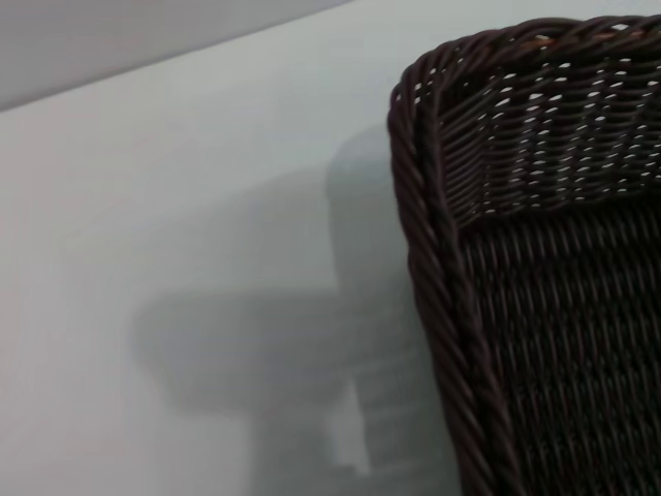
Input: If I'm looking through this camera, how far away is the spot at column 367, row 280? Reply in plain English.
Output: Depth: 333 millimeters.
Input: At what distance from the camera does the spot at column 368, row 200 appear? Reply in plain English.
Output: Looks like 350 millimeters.
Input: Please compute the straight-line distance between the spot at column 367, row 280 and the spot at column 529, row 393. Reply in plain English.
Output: Roughly 96 millimeters.
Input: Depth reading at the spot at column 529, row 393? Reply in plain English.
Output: Approximately 296 millimeters.
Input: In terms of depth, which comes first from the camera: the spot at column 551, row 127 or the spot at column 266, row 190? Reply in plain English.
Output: The spot at column 551, row 127 is closer to the camera.
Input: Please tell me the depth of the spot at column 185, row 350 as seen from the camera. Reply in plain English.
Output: That's 317 millimeters.
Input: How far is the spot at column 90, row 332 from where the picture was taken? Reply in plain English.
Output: Close to 321 millimeters.
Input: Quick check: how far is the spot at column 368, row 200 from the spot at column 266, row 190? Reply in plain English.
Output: Close to 57 millimeters.
